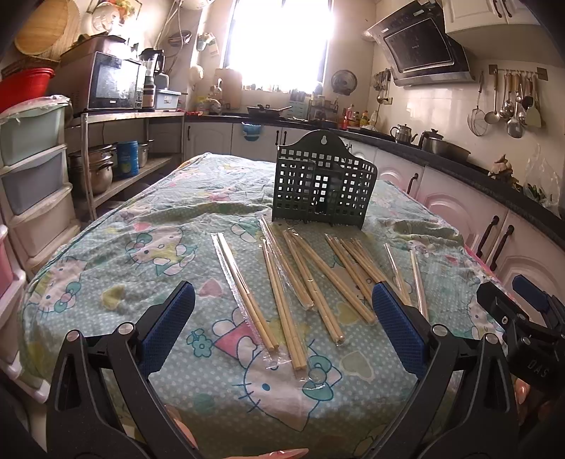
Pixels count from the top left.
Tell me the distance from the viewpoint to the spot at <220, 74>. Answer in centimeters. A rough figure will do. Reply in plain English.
From the viewpoint of this photo, the spot at <220, 74> is 181 centimeters away.
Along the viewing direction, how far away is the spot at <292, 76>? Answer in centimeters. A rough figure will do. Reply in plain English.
From the viewpoint of this photo, the spot at <292, 76> is 201 centimeters away.
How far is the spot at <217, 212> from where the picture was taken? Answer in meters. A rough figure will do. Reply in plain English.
The distance from the camera to the spot at <217, 212> is 0.37 meters.
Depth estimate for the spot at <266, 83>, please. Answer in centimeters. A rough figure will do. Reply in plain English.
The depth of the spot at <266, 83> is 203 centimeters.
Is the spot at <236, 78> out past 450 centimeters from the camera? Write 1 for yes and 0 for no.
0
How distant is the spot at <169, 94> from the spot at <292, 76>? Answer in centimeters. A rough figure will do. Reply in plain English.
The real-world distance between the spot at <292, 76> and the spot at <169, 94> is approximately 140 centimeters.
